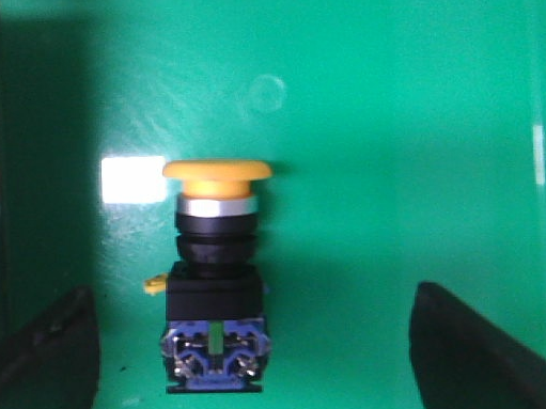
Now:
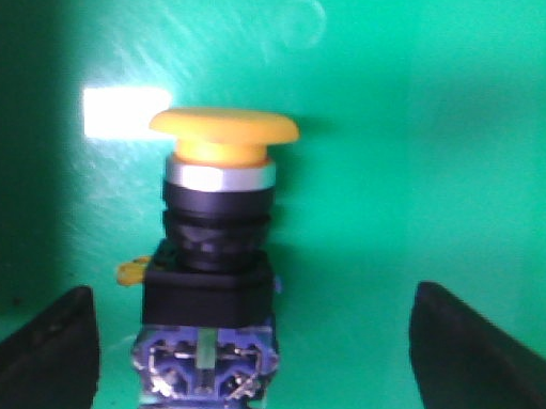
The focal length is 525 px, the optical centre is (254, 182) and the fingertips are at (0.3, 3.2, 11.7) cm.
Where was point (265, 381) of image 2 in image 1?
[262, 361]
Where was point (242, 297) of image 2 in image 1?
[240, 296]
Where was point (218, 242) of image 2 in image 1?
[219, 255]
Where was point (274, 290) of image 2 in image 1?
[263, 291]
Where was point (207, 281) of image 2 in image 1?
[213, 285]
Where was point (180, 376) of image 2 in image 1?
[197, 361]
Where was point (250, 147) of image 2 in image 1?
[237, 183]
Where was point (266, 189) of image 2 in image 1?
[252, 214]
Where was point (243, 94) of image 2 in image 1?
[228, 148]
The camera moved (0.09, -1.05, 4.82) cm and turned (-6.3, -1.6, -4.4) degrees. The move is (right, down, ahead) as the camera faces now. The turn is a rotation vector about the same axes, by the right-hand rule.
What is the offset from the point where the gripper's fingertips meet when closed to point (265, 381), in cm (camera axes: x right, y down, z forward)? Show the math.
Same point in image 1: (262, 361)
Lens distortion: small
With the camera's turn undone = (262, 361) rotated by (6.3, 1.6, 4.4) degrees = (265, 299)
Shift in y = 299 - 381 = -82 px
Pixels from centre = 299 - 182 = 117 px
Depth = (focal length * move down - pixels from centre * move ahead) / shift = (525 * (-1.05) - 117 * 4.82) / (-82) = (-551.25 - 563.94) / (-82) = -1115.19 / (-82) = 13.6 cm
Right of the camera = (x - centre x) * depth / focal length = (265 - 254) * 13.6 / 525 = 0.3 cm
Down from the camera = (y - centre y) * depth / focal length = (381 - 182) * 13.6 / 525 = 5.2 cm
Offset = (right, down, depth) - fingertips = (0.3, 5.2, 13.6) - (0.3, 3.2, 11.7) = (0.0, 2.0, 1.9) cm
Would the fingertips close on that exact spot? no
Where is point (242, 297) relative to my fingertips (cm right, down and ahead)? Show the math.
Same point in image 1: (240, 296)
Lens distortion: small
With the camera's turn undone = (240, 296) rotated by (6.3, 1.6, 4.4) degrees = (248, 236)
Shift in y = 236 - 297 = -61 px
Pixels from centre = 236 - 182 = 54 px
Depth = (focal length * move down - pixels from centre * move ahead) / shift = (525 * (-1.05) - 54 * 4.82) / (-61) = (-551.25 - 260.28) / (-61) = -811.53 / (-61) = 13.3 cm
Right of the camera = (x - centre x) * depth / focal length = (242 - 254) * 13.3 / 525 = -0.3 cm
Down from the camera = (y - centre y) * depth / focal length = (297 - 182) * 13.3 / 525 = 2.9 cm
Offset = (right, down, depth) - fingertips = (-0.3, 2.9, 13.3) - (0.3, 3.2, 11.7) = (-0.6, -0.3, 1.6) cm
Would the fingertips close on that exact spot? no
